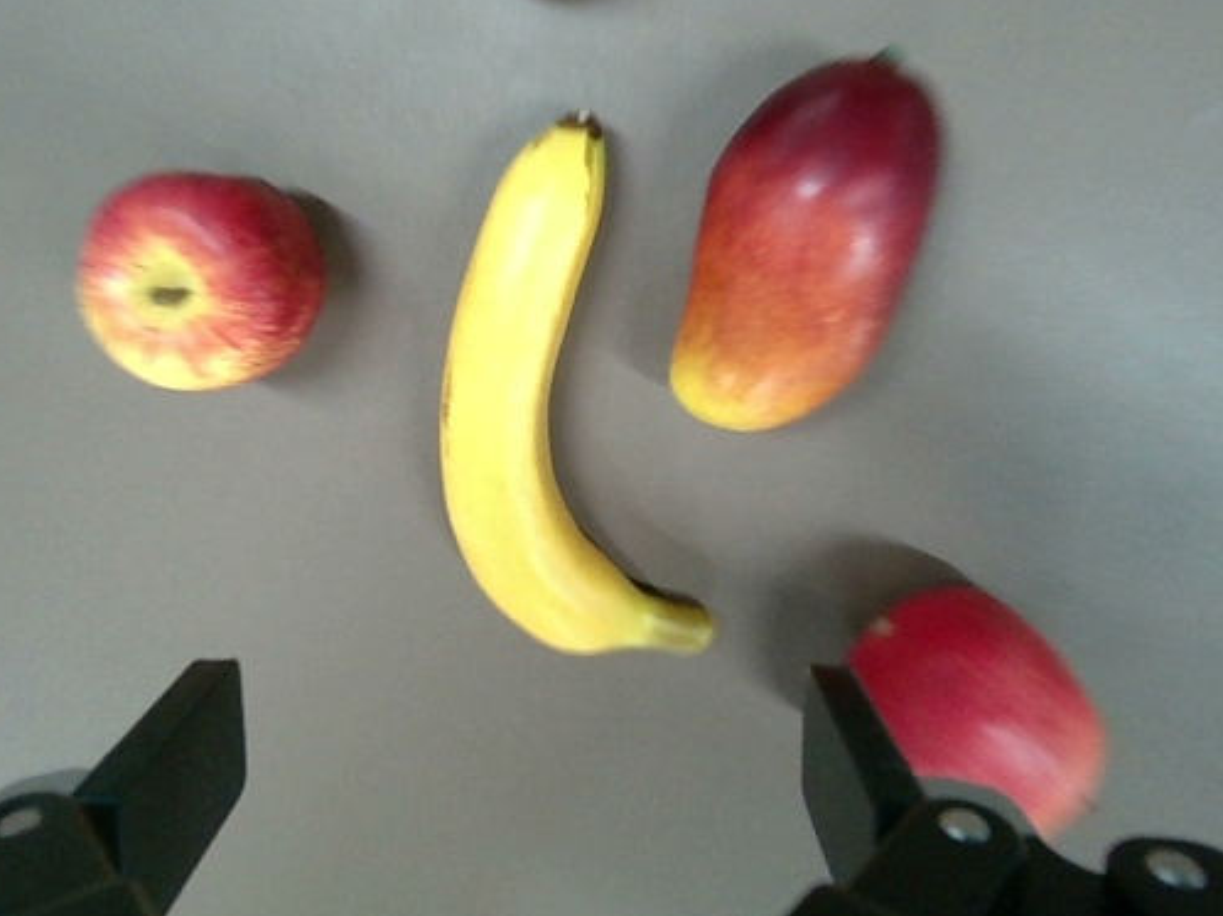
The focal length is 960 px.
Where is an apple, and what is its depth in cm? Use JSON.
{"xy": [200, 268], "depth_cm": 28.4}
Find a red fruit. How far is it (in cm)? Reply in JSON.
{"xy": [981, 701], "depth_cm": 28.1}
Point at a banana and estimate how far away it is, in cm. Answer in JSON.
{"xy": [534, 563], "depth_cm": 32.3}
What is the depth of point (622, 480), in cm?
34.9
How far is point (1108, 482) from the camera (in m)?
0.328
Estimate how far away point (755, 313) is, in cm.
28.2
